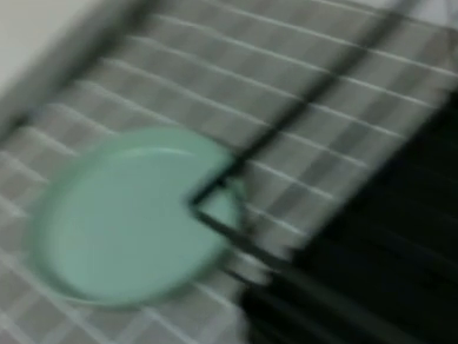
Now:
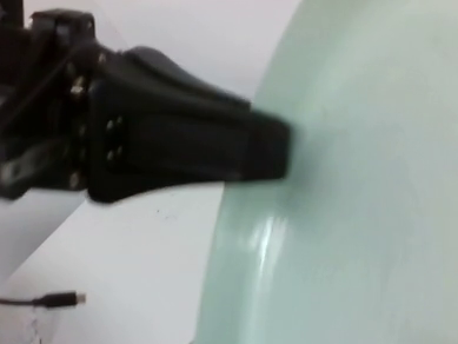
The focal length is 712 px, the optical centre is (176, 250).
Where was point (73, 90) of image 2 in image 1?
moved
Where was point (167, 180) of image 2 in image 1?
moved
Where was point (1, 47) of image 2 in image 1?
moved
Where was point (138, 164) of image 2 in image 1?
moved
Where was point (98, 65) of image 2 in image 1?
moved
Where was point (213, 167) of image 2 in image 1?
moved
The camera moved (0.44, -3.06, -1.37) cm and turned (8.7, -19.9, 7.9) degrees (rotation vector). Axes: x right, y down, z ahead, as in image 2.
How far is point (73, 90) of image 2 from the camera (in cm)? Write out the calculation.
Match in image 1: it moved, so can't triangulate
Depth ≈ 24.5 cm
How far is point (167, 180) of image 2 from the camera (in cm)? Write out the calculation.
Match in image 1: it moved, so can't triangulate
Depth ≈ 25.2 cm
